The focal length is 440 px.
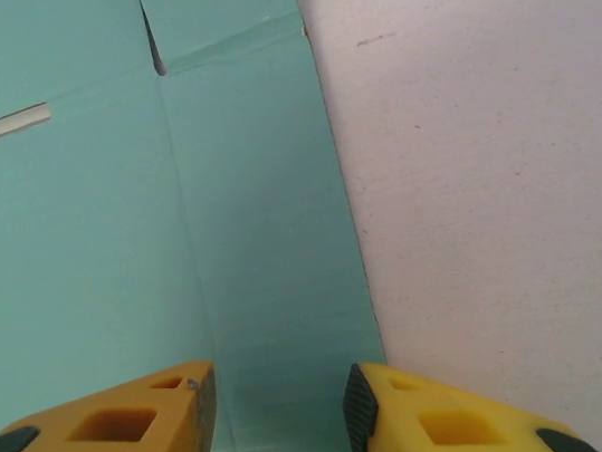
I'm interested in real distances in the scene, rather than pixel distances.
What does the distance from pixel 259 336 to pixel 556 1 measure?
0.092 meters

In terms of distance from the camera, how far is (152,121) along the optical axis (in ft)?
0.348

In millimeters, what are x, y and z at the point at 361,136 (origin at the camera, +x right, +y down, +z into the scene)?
(13, -19, 95)

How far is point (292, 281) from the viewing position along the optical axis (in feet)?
0.320

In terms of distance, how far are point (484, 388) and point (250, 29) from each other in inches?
3.64

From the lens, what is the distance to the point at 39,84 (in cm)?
11.5

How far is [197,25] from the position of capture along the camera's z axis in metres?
0.102

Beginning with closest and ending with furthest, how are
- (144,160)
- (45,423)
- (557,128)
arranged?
(45,423)
(557,128)
(144,160)

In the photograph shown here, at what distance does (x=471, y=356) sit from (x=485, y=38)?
0.064 meters

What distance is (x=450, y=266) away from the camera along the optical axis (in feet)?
0.298

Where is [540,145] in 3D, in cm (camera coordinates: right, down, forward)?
(4.6, -1.6, 8.6)

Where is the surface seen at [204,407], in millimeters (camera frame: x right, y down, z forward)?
(-19, 36, 86)

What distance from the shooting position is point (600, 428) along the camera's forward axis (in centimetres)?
8.4

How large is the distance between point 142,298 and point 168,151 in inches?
1.47

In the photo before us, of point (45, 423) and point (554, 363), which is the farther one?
point (554, 363)

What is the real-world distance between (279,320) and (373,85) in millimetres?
56

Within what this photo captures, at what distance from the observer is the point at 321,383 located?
96 millimetres

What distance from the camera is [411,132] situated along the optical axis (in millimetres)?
93

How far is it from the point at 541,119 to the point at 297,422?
0.081m

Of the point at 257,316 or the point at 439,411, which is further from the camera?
the point at 257,316

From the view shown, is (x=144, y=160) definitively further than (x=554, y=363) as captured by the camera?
Yes

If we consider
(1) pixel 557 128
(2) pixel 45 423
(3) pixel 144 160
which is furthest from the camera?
(3) pixel 144 160

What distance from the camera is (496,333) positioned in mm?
89
